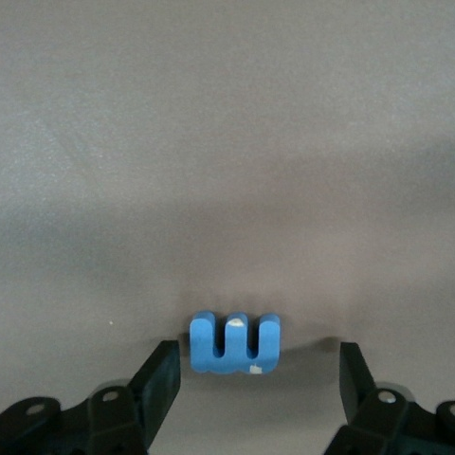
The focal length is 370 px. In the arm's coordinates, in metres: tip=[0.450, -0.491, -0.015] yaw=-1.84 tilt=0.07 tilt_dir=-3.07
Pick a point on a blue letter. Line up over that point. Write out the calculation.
Blue letter: pixel (233, 343)
Where the gripper would land: (258, 370)
Error right in the image ~ -0.008 m
Error up in the image ~ 0.021 m
Image right, in the arm's axes = (cos(yaw), sin(yaw)) = (cos(-1.84), sin(-1.84)) = (-0.266, -0.964)
Image up, in the arm's axes = (-sin(yaw), cos(yaw)) = (0.964, -0.266)
Move = error right * image right + error up * image up = -0.008 * (-0.266, -0.964) + 0.021 * (0.964, -0.266) = (0.022, 0.002) m
Target = tip + move = (0.450, -0.491) + (0.022, 0.002) = (0.472, -0.489) m
Distance to move = sqrt(0.022**2 + 0.002**2) = 0.022 m
Already lined up (within 0.02 m)? 0.022 >= 0.02, so no
